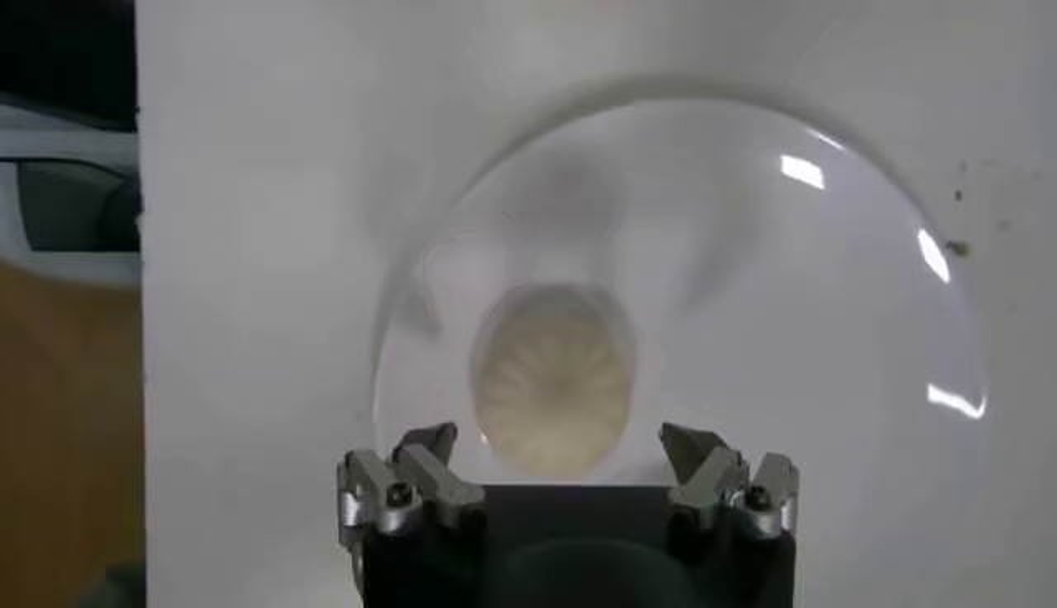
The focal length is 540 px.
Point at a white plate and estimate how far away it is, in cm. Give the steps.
Pixel: (765, 256)
Opposite edges: (439, 230), (983, 429)
Size in pixels = √((983 − 439)² + (429 − 230)²) = 579 px
Physical size ≈ 30.4 cm
Depth = focal length × physical size / size in pixels = 540 × 30.4 / 579 = 28.4 cm
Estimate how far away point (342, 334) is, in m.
0.280
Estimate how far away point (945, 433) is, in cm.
28.4
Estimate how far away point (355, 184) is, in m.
0.278
